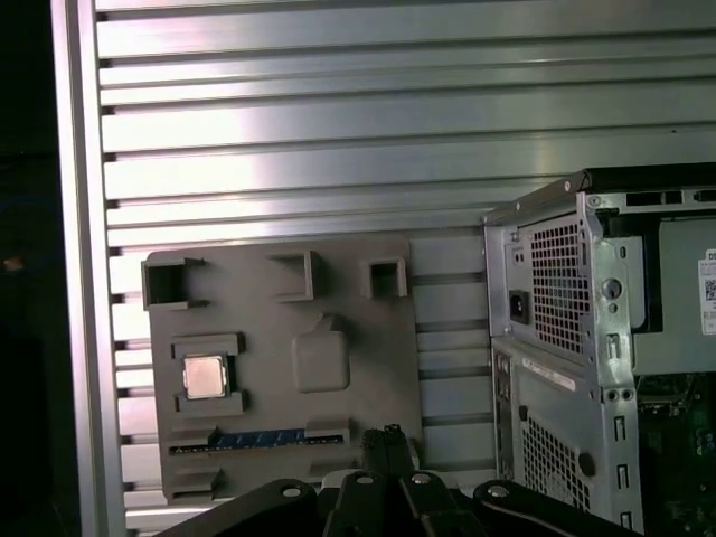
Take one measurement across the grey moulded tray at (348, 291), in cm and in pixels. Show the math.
True size ≈ 21.8 cm
Opposite edges: (155, 379), (416, 355)
Apparent size = sqrt((416 - 155)^2 + (379 - 355)^2) = 262 px
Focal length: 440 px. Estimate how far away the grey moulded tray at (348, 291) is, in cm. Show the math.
Distance = focal length * true size / apparent size = 440 * 21.8 / 262 = 36.6 cm
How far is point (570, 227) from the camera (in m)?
0.253
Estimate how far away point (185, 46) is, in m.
0.375
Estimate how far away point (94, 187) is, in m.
0.372
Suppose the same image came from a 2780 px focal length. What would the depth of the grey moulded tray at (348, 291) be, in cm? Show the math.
Distance = focal length * true size / apparent size = 2780 * 21.8 / 262 = 231.3 cm
